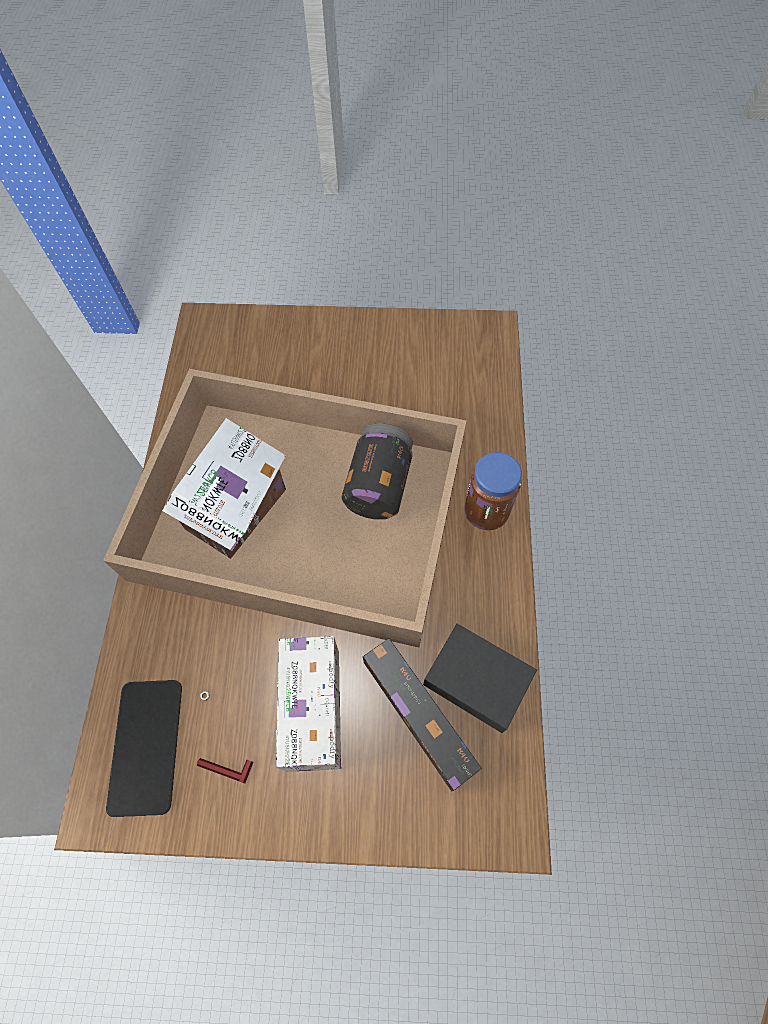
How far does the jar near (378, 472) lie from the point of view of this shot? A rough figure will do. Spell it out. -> Eighty-three centimetres
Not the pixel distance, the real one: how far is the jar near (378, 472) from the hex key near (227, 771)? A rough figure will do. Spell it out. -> Forty centimetres
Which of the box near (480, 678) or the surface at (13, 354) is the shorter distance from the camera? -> The box near (480, 678)
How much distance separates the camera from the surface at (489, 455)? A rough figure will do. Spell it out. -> Eighty centimetres
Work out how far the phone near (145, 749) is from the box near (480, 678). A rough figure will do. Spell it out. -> Forty centimetres
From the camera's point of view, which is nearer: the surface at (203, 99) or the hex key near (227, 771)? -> The hex key near (227, 771)
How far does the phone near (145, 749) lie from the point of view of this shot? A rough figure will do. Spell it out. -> Seventy-six centimetres
